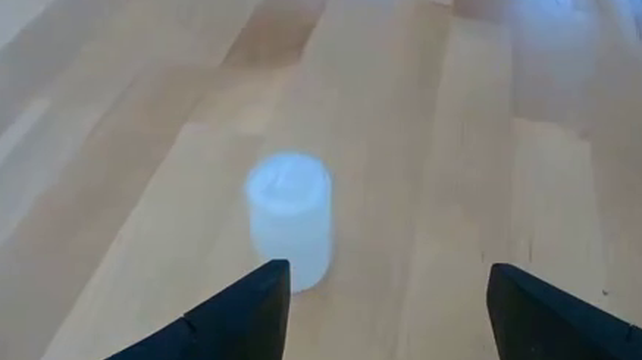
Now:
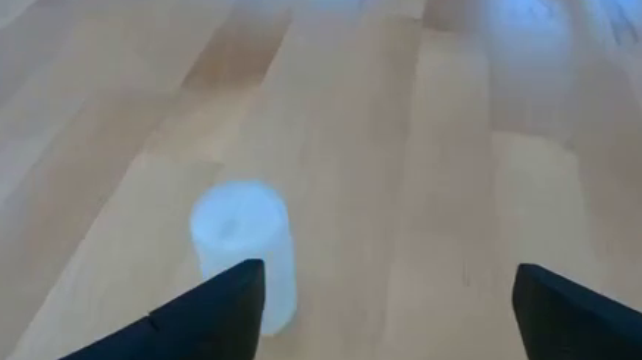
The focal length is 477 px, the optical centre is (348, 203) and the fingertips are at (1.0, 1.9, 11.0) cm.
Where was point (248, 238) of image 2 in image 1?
[295, 203]
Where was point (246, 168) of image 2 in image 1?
[284, 140]
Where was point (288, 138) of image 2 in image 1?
[323, 115]
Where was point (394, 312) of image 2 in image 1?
[416, 277]
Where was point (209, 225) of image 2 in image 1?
[263, 189]
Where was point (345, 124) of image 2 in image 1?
[376, 104]
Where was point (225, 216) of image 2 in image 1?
[277, 182]
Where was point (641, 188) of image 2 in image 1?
out of view
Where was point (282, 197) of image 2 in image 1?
[326, 167]
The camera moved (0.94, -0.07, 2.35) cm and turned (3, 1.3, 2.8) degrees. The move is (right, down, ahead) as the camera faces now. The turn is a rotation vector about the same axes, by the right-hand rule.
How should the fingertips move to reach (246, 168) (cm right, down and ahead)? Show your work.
Same point in image 1: (284, 140)
Lens distortion: small
With the camera's turn undone = (284, 140) rotated by (-3, -1.3, -2.8) degrees = (271, 169)
Shift in x = 271 - 246 = 25 px
Pixels from centre = 271 - 348 = -77 px
Depth = (focal length * move right - pixels from centre * move ahead) / shift = (477 * 0.94 - (-77) * 2.35) / 25 = (448.38 - (-180.95)) / 25 = 629.33 / 25 = 25.2 cm
Right of the camera = (x - centre x) * depth / focal length = (246 - 348) * 25.2 / 477 = -5.4 cm
Down from the camera = (y - centre y) * depth / focal length = (168 - 203) * 25.2 / 477 = -1.8 cm
From the fingertips = (right, down, depth) - fingertips = (-5.4, -1.8, 25.2) - (1.0, 1.9, 11.0) = (-6.4, -3.7, 14.2) cm
Would closing now pinch that exact spot? no
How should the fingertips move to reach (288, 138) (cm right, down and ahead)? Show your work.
Same point in image 1: (323, 115)
Lens distortion: small
With the camera's turn undone = (323, 115) rotated by (-3, -1.3, -2.8) degrees = (309, 142)
Shift in x = 309 - 288 = 21 px
Pixels from centre = 309 - 348 = -39 px
Depth = (focal length * move right - pixels from centre * move ahead) / shift = (477 * 0.94 - (-39) * 2.35) / 21 = (448.38 - (-91.65)) / 21 = 540.03 / 21 = 25.7 cm
Right of the camera = (x - centre x) * depth / focal length = (288 - 348) * 25.7 / 477 = -3.2 cm
Down from the camera = (y - centre y) * depth / focal length = (138 - 203) * 25.7 / 477 = -3.5 cm
From the fingertips = (right, down, depth) - fingertips = (-3.2, -3.5, 25.7) - (1.0, 1.9, 11.0) = (-4.2, -5.4, 14.7) cm
Would closing now pinch that exact spot? no
